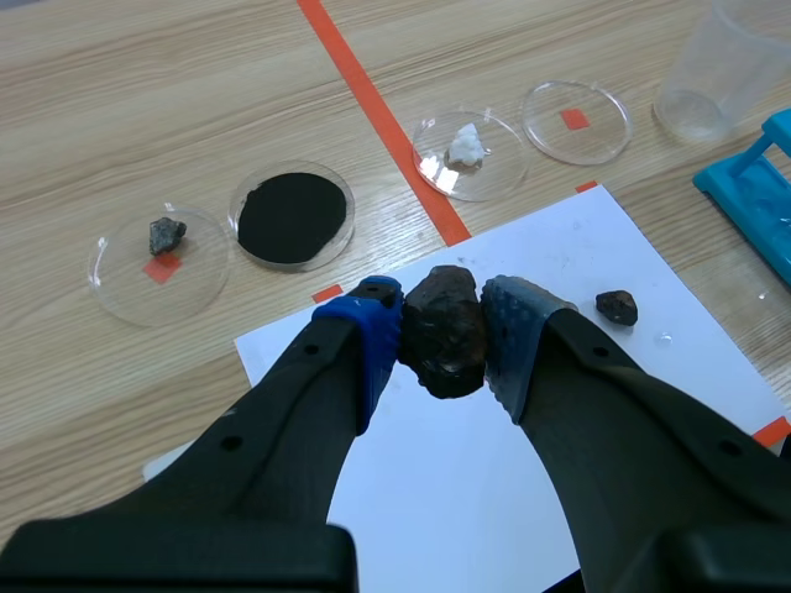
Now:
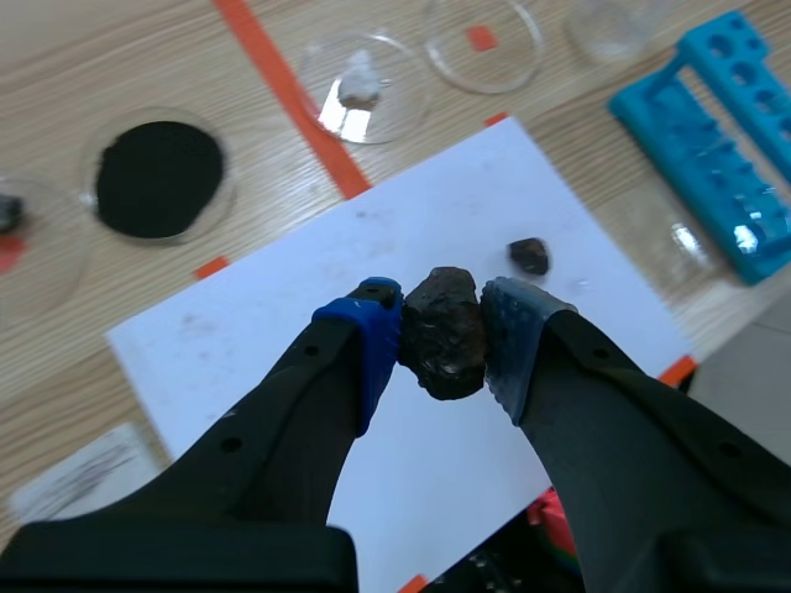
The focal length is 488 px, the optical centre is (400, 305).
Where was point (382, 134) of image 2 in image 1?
[483, 193]
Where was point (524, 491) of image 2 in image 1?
hidden
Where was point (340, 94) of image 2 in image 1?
[449, 159]
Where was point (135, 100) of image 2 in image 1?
[279, 155]
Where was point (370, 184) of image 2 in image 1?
[470, 234]
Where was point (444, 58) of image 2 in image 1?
[540, 134]
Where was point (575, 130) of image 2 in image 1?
[661, 200]
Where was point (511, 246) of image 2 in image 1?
[599, 297]
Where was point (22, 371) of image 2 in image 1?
[165, 363]
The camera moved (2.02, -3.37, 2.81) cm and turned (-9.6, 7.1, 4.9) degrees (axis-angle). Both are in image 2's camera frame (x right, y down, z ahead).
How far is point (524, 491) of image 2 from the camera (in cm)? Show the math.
Same point in image 1: hidden, so can't triangulate
Depth ≈ 27.6 cm
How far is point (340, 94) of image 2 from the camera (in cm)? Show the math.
Same point in image 1: (449, 159)
Lens distortion: small
Corrected for the turn = (449, 159) rotated by (9.6, -7.1, -4.9) degrees = (372, 64)
Shift in x = 372 - 340 = 32 px
Pixels from centre = 372 - 400 = -28 px
Depth = (focal length · move right - pixels from centre · move ahead) / shift = (488 · 2.02 - (-28) · 2.81) / 32 = (985.76 - (-78.68)) / 32 = 1064.44 / 32 = 33.3 cm
